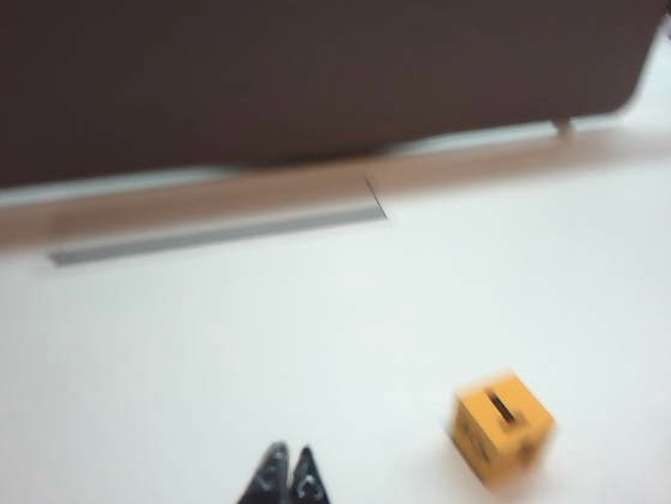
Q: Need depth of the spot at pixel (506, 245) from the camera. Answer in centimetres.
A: 61.2 cm
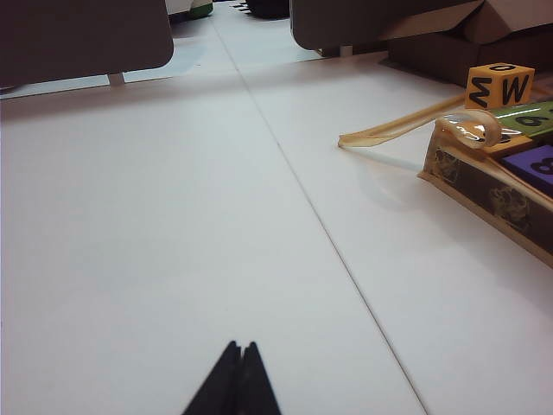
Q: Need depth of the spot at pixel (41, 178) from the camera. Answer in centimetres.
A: 42.1 cm
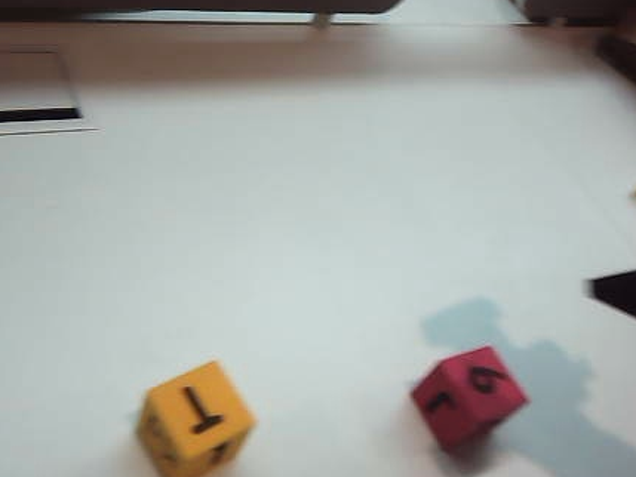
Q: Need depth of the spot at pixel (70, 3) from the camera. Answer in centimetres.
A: 65.5 cm
